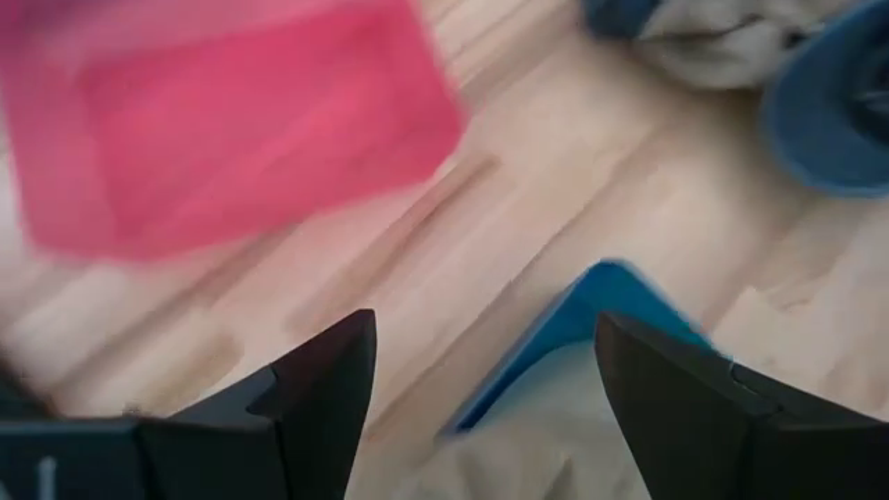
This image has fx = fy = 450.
Operator: how far to the dark blue hat @ 825,106 from the fingertips
[centimetres]
Robot: 41.0 cm.
